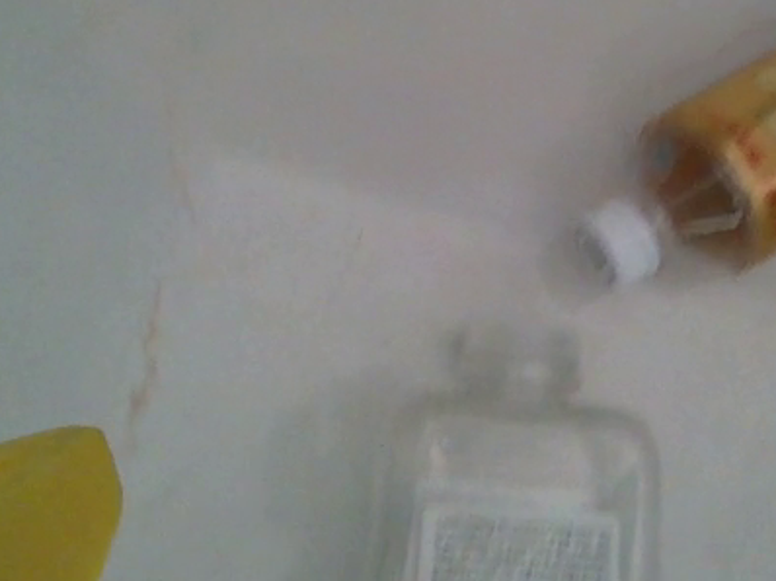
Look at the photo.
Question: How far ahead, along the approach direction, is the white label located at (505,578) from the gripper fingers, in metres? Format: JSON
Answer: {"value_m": 0.079}

